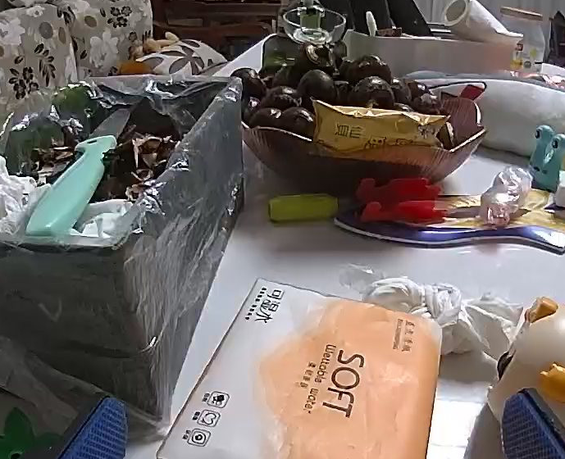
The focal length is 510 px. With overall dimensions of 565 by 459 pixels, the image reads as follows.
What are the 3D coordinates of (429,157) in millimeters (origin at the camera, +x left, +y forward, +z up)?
(-105, 352, 53)

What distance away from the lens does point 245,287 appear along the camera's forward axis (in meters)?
0.31

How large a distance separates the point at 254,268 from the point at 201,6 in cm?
309.1

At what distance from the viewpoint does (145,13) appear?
2.38 metres

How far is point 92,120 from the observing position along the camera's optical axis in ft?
1.13

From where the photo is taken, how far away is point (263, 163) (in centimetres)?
44.4

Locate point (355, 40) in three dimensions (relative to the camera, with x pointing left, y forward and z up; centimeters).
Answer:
(-8.3, 56.1, 22.3)

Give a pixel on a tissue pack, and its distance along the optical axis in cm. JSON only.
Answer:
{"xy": [306, 417], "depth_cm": 17.1}

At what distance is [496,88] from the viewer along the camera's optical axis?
1.667ft

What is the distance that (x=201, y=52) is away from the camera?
2355mm

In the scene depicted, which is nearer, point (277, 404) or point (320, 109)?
point (277, 404)

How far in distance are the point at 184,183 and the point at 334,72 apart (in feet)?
0.83

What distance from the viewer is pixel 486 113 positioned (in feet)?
1.66

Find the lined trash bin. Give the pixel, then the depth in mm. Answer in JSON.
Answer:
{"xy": [84, 257], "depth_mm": 168}

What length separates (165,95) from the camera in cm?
35.1

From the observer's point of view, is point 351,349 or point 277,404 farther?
point 351,349

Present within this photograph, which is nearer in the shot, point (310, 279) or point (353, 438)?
point (353, 438)

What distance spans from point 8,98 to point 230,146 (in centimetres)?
152.2

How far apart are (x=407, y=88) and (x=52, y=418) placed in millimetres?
392
